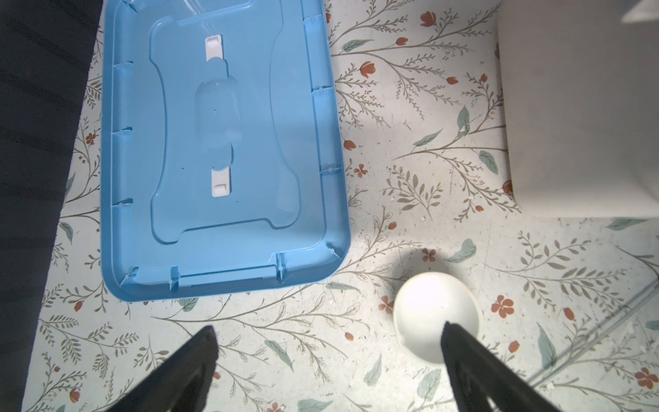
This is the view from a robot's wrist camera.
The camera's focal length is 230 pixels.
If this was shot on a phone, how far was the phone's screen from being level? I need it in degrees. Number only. 11
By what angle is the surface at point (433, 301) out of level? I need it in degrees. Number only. 5
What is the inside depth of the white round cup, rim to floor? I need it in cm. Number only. 1.6
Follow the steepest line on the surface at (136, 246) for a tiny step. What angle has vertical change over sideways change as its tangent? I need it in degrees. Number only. 1
